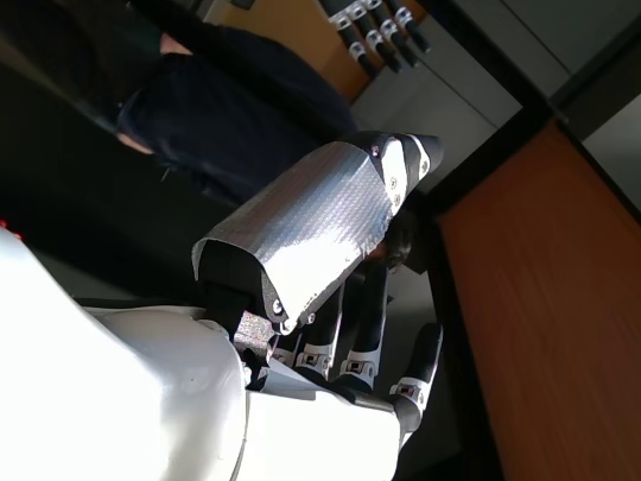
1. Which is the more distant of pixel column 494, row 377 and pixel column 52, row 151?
Pixel column 52, row 151
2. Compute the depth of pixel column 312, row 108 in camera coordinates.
807 millimeters
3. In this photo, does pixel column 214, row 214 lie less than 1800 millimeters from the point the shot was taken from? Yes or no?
No
